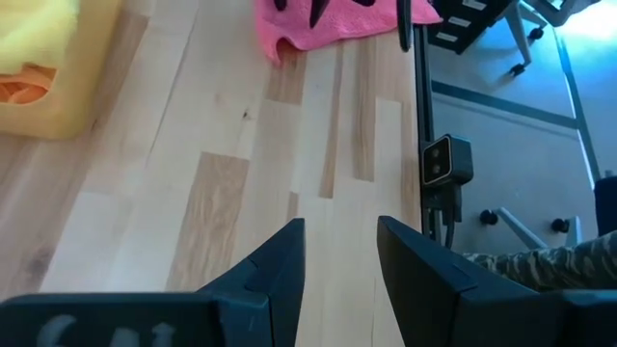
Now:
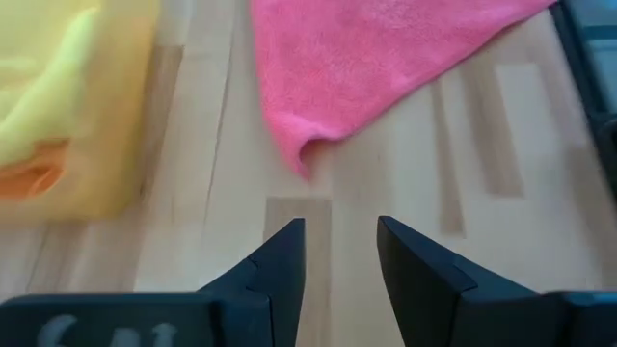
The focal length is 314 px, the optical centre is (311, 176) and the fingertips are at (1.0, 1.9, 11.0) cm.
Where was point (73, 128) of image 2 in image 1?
[60, 61]
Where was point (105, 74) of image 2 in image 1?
[86, 25]
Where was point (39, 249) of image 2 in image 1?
out of view
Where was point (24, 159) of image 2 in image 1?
[9, 73]
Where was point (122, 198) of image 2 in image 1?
[75, 128]
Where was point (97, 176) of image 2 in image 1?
[68, 103]
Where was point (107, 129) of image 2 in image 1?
[81, 68]
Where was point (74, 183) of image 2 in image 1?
[49, 104]
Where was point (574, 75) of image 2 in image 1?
[417, 112]
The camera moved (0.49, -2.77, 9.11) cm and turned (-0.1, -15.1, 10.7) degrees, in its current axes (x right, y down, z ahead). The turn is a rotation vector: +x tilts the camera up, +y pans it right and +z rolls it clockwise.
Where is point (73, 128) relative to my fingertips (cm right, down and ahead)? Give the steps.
Match in image 1: (60, 61)
Lens distortion: small
With the camera's turn undone = (60, 61) rotated by (0.1, 15.1, -10.7) degrees = (160, 112)
Disparity in x = 160 - 73 = 87 px
Pixels from centre = 160 - 311 = -151 px
Depth = (focal length × move right - pixels from centre × move ahead) / disparity = (314 × 0.49 - (-151) × 9.11) / 87 = (153.86 - (-1375.61)) / 87 = 1529.47 / 87 = 17.6 cm
Right of the camera ≈ -13.5 cm
Down from the camera ≈ -2.7 cm
Offset = (right, down, depth) - fingertips = (-13.5, -2.7, 17.6) - (1.0, 1.9, 11.0) = (-14.5, -4.6, 6.6) cm
Would the fingertips close on that exact spot? no
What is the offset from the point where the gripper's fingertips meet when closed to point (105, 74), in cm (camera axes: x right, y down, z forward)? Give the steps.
Match in image 1: (86, 25)
Lens distortion: small
With the camera's turn undone = (86, 25) rotated by (0.1, 15.1, -10.7) degrees = (173, 77)
Disparity in x = 173 - 105 = 68 px
Pixels from centre = 173 - 311 = -138 px
Depth = (focal length × move right - pixels from centre × move ahead) / disparity = (314 × 0.49 - (-138) × 9.11) / 68 = (153.86 - (-1257.18)) / 68 = 1411.04 / 68 = 20.8 cm
Right of the camera ≈ -13.9 cm
Down from the camera ≈ -6.8 cm
Offset = (right, down, depth) - fingertips = (-13.9, -6.8, 20.8) - (1.0, 1.9, 11.0) = (-14.9, -8.7, 9.8) cm
Would the fingertips close on that exact spot? no
